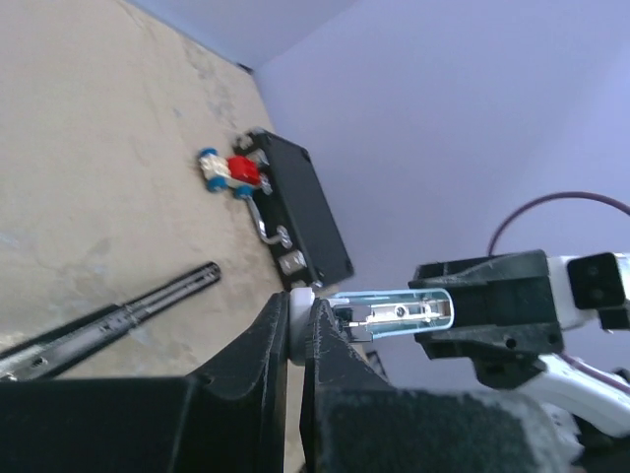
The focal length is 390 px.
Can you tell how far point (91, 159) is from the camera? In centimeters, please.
Roughly 39.4 cm.
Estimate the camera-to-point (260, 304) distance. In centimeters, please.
Roughly 56.1 cm.
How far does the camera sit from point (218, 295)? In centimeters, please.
Roughly 48.6 cm.
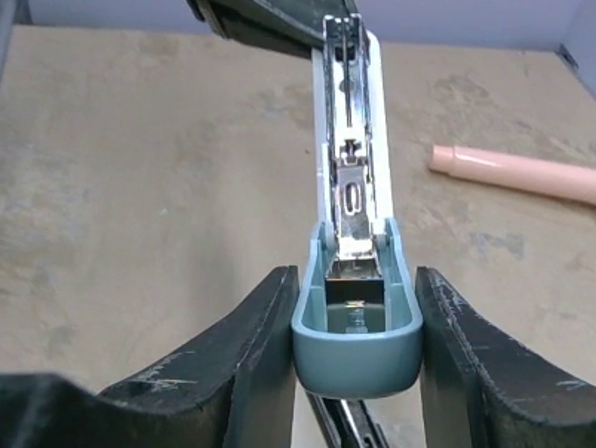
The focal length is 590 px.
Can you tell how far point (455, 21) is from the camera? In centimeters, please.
Roughly 79.5 cm.
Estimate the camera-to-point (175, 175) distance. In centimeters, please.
Roughly 53.1 cm.
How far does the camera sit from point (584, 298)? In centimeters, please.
Roughly 49.5 cm.
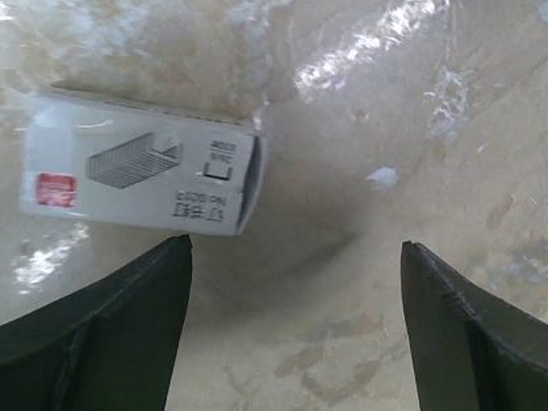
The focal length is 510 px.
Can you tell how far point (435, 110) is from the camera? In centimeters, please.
Roughly 16.0 cm.
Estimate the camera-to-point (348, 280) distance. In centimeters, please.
Roughly 17.8 cm.
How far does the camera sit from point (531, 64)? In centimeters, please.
Roughly 15.9 cm.
